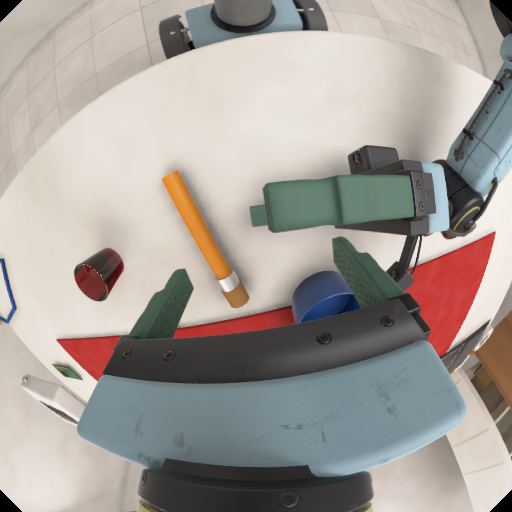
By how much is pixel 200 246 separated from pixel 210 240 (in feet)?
0.042

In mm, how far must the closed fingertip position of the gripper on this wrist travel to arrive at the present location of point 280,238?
100

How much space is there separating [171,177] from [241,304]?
6.59 inches

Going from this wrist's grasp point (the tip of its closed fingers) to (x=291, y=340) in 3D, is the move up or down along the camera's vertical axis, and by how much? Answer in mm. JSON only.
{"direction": "down", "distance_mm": 18}

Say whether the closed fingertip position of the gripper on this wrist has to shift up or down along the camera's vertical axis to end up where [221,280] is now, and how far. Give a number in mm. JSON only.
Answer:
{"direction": "down", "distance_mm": 22}

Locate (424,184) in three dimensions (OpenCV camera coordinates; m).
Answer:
(0.087, -0.037, 0.079)

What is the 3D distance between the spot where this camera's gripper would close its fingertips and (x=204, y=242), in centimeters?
9.0

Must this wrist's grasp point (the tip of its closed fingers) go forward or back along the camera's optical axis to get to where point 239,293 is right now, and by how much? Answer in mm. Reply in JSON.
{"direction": "forward", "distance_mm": 97}

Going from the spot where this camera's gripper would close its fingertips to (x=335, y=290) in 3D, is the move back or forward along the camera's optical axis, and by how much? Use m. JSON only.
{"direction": "forward", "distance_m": 0.070}

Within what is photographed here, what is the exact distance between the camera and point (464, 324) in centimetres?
41.5

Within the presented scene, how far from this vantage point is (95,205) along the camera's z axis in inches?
8.17

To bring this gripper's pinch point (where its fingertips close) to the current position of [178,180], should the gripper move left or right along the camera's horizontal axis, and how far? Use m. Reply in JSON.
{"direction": "left", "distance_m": 0.080}

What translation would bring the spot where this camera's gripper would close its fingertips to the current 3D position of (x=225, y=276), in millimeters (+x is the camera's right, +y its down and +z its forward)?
(-37, 17, 87)

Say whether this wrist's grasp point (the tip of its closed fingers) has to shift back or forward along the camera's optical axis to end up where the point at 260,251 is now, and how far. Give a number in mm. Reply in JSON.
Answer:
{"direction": "forward", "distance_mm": 99}

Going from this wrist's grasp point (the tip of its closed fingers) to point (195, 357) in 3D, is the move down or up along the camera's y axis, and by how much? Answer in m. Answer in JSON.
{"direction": "down", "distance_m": 0.025}

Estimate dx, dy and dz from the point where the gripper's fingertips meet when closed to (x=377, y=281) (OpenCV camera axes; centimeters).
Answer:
(5.6, 0.5, -6.5)

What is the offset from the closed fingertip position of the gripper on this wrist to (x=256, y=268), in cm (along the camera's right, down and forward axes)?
(-0.1, 0.9, 11.0)

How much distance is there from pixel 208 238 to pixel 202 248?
1.3 centimetres

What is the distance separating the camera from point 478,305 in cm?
38.2

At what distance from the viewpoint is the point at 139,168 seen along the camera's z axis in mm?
195
